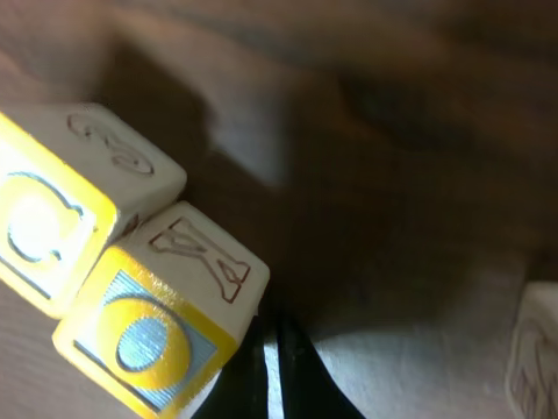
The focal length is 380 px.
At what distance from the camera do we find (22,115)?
6.6cm

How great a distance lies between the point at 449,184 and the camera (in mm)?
81

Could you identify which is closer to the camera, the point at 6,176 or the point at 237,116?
the point at 6,176

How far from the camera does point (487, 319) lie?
8.8cm

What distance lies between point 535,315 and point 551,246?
1.5cm

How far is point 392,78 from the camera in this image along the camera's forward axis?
0.078 metres

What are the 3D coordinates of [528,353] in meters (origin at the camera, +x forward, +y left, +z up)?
(0.081, -0.052, -0.030)

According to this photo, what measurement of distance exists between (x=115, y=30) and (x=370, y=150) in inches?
2.53

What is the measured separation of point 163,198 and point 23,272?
0.030 meters

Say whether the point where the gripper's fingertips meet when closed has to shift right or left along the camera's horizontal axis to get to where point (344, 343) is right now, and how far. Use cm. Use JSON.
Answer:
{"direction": "right", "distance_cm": 2.1}

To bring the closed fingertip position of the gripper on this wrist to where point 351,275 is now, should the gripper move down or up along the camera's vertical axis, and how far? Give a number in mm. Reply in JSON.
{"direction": "up", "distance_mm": 19}

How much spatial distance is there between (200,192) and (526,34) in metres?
0.074

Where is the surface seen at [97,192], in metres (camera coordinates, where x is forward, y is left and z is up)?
(0.064, 0.032, 0.003)

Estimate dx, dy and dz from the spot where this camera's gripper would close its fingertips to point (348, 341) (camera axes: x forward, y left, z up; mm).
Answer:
(1, -22, 1)

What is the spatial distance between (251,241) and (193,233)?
16 millimetres

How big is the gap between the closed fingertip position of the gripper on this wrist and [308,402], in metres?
0.039

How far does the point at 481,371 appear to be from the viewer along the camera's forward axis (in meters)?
0.091

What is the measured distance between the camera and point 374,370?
3.78 inches

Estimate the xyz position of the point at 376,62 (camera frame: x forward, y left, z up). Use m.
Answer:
(0.078, -0.020, 0.030)

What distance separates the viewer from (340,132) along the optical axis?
0.270ft

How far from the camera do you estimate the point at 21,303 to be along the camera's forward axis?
0.112 metres

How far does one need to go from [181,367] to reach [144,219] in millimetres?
30

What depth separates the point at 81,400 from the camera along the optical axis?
11.8cm
